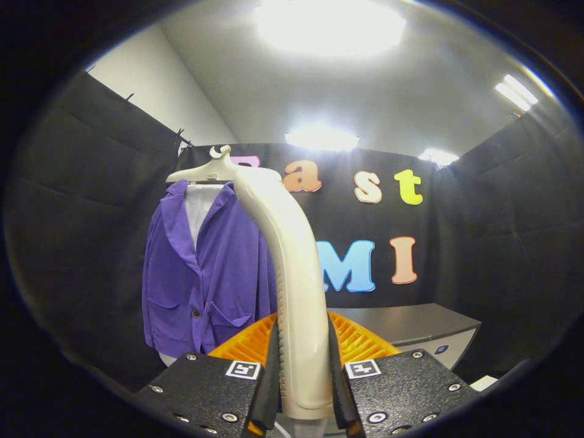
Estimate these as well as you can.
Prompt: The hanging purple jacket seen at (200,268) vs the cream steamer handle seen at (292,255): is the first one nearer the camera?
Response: no

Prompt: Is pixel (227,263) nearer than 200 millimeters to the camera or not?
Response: no

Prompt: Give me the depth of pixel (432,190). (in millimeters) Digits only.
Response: 1036

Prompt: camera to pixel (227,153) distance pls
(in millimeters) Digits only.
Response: 560

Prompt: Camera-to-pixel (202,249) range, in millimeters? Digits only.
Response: 429

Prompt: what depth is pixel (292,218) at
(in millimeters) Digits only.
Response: 138

